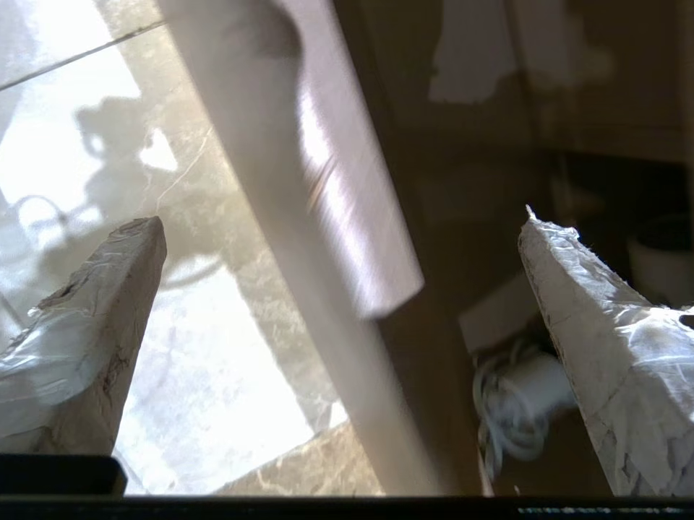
(1) Which one is more distant from the lens: the spot at (49, 258) or the spot at (303, 397)? Return JSON.
Solution: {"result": "spot at (303, 397)"}
(2) how far between the spot at (35, 166) and the spot at (121, 132)
Measure in m. Round it. Return JSON.
Solution: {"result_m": 0.10}
(3) Estimate the camera's range to the spot at (20, 64). Measure in m. Round it. Return JSON.
Solution: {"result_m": 0.43}
